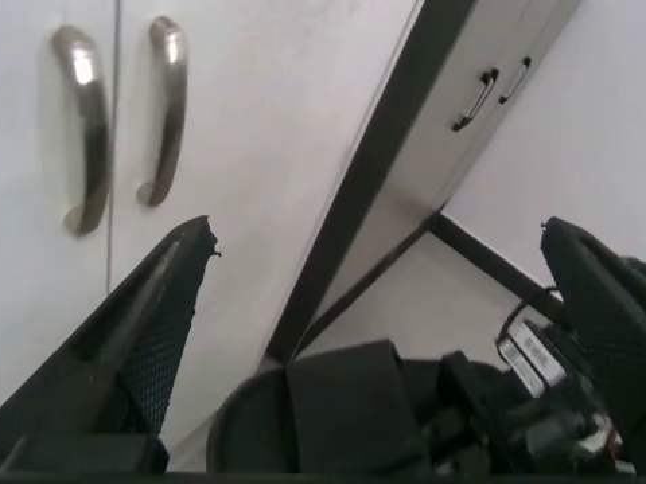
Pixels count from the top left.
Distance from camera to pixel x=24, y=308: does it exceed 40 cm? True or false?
false
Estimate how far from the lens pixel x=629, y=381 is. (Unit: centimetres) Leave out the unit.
8.6
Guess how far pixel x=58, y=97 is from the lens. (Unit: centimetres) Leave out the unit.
16.7
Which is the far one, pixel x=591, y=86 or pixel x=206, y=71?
pixel x=591, y=86
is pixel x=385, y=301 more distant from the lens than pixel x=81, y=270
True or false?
true
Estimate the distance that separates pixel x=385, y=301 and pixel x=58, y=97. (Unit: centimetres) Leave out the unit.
101.8
